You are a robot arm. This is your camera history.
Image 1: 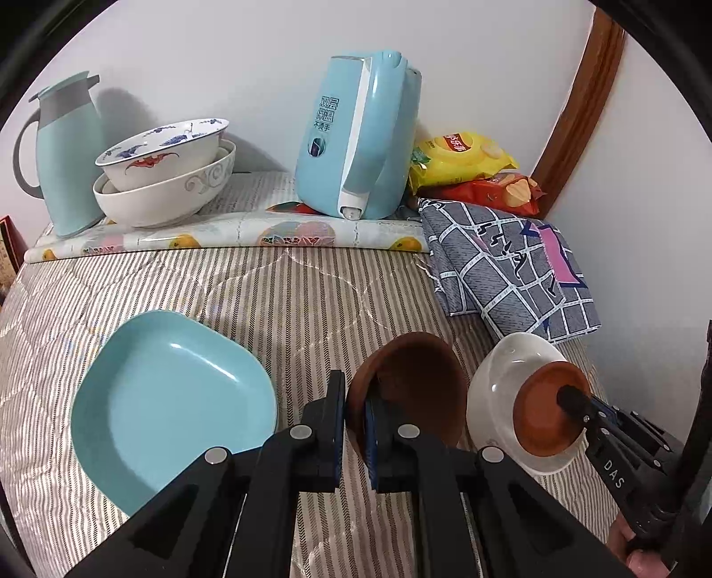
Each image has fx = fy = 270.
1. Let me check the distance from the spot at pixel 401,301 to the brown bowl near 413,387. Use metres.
0.15
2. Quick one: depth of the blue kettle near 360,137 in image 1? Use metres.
0.19
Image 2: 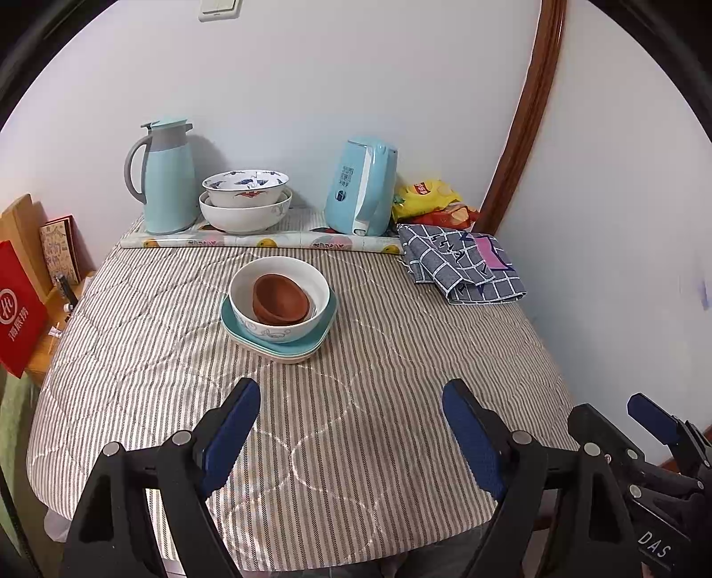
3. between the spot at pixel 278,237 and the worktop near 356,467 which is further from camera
spot at pixel 278,237
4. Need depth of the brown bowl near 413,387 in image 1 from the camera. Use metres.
0.13
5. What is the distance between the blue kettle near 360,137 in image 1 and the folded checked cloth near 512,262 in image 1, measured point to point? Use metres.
0.22
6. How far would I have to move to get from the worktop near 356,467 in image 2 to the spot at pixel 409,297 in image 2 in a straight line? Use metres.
0.30
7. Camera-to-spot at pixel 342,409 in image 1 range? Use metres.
0.09
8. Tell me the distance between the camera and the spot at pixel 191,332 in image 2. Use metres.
0.33
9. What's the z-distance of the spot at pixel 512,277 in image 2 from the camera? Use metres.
0.53
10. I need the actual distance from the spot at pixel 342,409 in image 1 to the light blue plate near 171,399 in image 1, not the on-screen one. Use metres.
0.15
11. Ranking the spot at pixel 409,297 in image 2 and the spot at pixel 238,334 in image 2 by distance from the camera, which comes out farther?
spot at pixel 409,297 in image 2
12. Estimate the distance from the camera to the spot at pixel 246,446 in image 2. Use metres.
0.25
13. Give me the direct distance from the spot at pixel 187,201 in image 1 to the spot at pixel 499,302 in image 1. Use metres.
0.32
